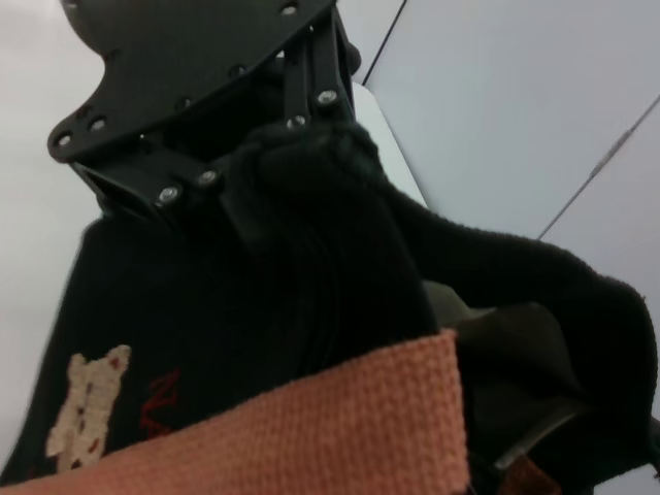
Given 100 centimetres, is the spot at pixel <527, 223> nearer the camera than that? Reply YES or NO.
YES

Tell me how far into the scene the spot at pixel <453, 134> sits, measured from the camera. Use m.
It's 0.697 metres away.

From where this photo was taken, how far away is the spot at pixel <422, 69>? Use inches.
30.2 inches or so.

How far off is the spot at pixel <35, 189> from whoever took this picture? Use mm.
About 485 millimetres.

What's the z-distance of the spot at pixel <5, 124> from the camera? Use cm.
Estimated at 52.4 centimetres.

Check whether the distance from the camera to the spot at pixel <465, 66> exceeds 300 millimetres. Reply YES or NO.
YES

